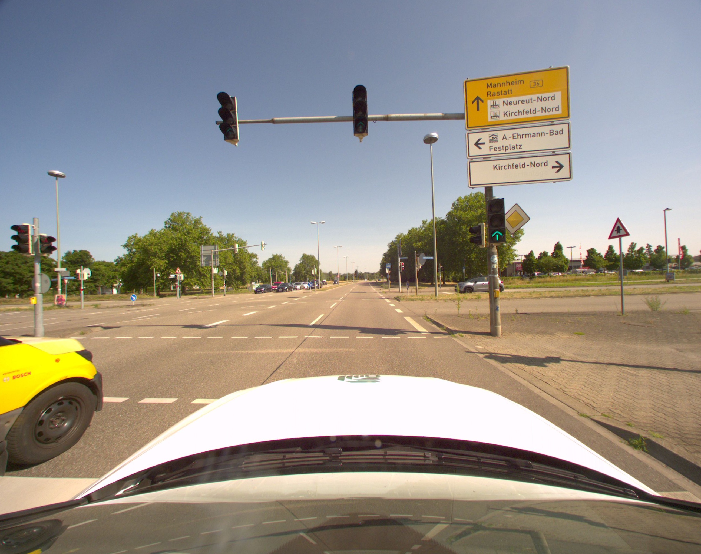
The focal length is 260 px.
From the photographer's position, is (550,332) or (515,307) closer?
(550,332)

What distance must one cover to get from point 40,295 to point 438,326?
474 inches

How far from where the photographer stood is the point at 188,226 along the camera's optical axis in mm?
51597

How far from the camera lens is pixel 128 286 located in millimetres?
56016

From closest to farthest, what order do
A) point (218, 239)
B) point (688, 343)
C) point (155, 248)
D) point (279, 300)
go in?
point (688, 343), point (279, 300), point (155, 248), point (218, 239)

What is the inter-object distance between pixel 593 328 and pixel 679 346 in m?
1.66

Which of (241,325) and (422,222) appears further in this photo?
(422,222)

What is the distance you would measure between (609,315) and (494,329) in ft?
19.6

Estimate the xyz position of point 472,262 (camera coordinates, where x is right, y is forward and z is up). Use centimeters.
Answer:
(1915, 4286, 209)

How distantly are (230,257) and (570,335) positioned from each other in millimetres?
57829

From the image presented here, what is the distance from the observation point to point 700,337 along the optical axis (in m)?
6.17

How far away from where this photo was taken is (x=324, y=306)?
15.3m

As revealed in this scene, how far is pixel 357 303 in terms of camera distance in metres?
16.9

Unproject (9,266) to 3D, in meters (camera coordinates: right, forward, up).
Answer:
(-66.36, 50.31, 1.64)

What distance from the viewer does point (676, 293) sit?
17.2m

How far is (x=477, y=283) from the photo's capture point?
903 inches

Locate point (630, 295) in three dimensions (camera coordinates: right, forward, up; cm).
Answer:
(1776, 1693, -129)

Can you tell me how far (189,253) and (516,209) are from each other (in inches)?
2089

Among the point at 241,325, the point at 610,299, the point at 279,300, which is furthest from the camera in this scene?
the point at 279,300

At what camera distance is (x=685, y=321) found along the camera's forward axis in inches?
313

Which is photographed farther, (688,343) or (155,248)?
(155,248)

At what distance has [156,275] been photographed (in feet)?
149

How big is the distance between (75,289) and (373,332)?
72565 mm
